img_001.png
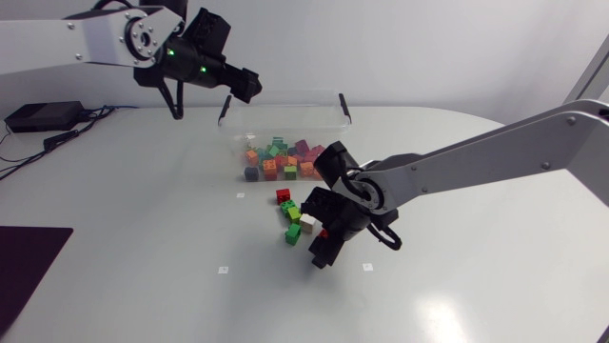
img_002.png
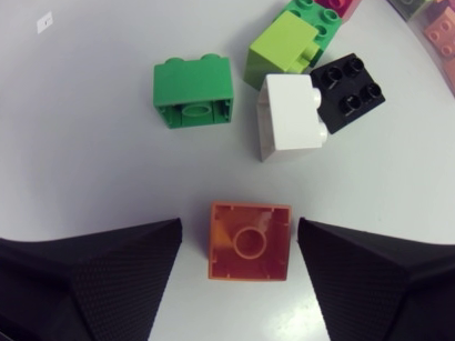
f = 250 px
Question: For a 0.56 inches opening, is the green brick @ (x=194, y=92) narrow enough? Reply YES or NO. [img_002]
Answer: NO

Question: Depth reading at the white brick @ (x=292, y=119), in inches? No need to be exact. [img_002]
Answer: Roughly 4 inches.

